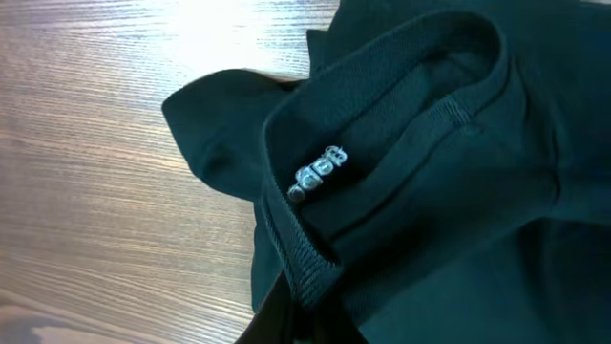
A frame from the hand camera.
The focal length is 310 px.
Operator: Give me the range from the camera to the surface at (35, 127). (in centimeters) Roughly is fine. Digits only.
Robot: 26
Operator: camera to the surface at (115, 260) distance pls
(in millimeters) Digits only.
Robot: 298
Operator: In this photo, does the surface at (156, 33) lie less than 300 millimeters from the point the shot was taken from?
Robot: Yes
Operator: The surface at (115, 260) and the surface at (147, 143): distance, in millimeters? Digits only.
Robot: 134
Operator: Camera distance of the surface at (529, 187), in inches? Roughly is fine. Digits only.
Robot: 7
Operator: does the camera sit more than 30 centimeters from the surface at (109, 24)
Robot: No
